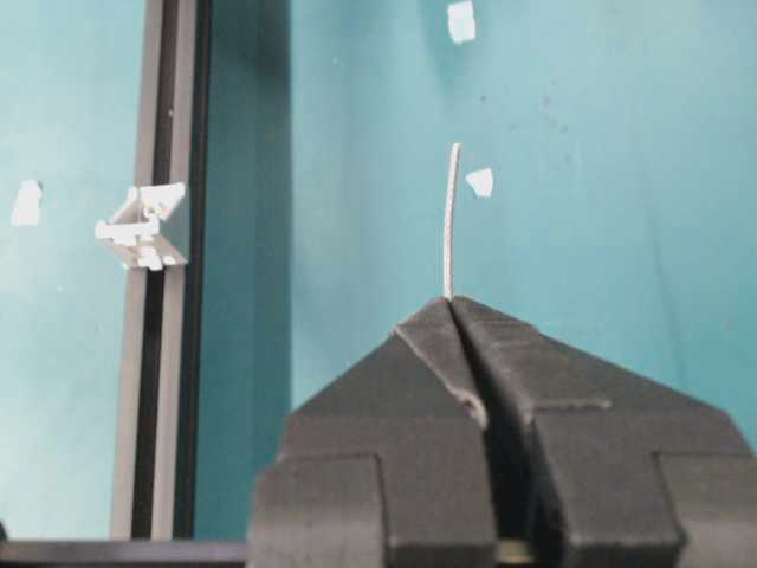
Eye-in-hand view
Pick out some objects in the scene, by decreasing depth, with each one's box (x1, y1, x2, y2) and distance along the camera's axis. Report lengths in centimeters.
white paper scrap: [11, 180, 43, 227], 30.3 cm
white paper scrap: [465, 168, 493, 198], 28.9 cm
white plastic bracket: [95, 182, 187, 271], 22.4 cm

